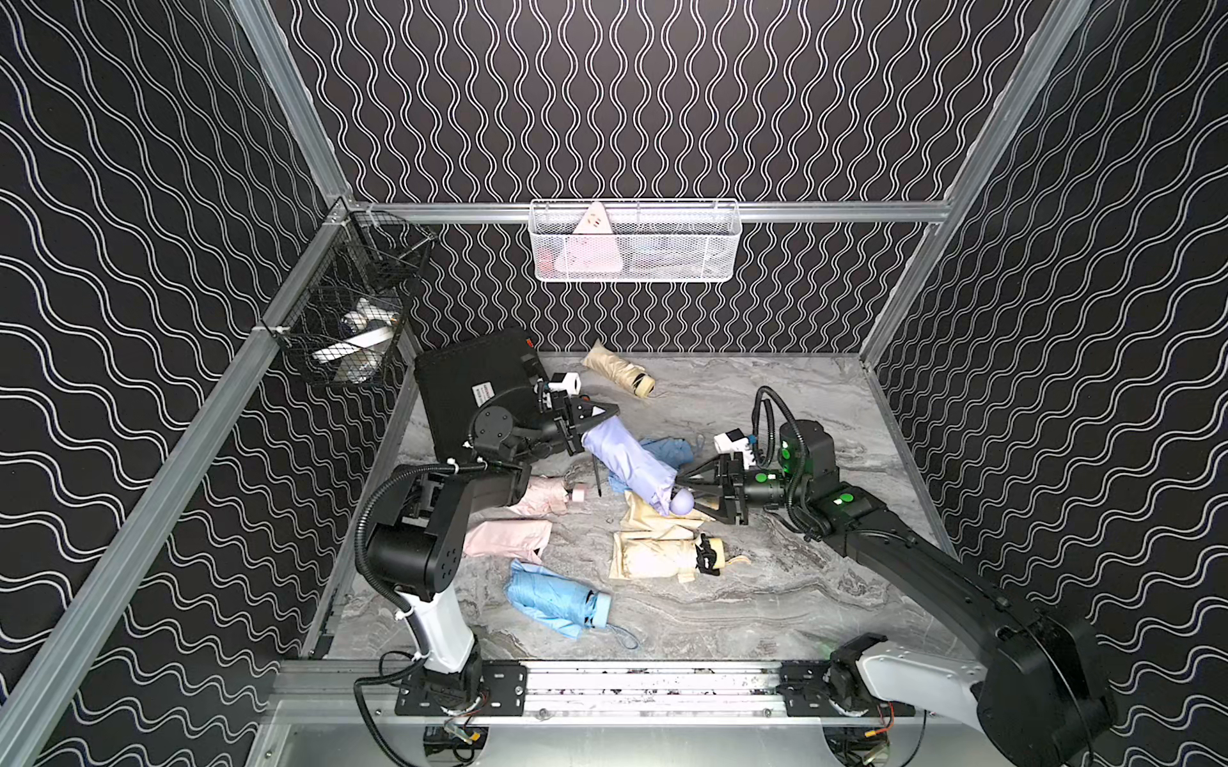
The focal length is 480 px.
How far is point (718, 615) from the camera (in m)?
0.838
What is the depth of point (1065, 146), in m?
0.722
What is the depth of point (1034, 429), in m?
0.751
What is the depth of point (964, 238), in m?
0.943
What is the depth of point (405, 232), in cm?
101.1
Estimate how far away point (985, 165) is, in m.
0.868
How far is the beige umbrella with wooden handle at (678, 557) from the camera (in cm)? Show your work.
Endpoints: (611, 557), (746, 557)
True span: about 25.1 cm
Span in the image = 746 - 611 = 135 px
Depth = focal length * true span / span in the image = 480 * 25.1 / 135 = 89.2 cm
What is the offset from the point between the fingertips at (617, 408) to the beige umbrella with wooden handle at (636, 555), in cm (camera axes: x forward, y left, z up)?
6.9, -3.3, -26.3
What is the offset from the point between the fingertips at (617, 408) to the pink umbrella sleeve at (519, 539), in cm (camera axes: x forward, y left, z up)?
8.5, 18.0, -24.0
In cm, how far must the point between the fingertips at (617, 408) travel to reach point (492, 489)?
24.1
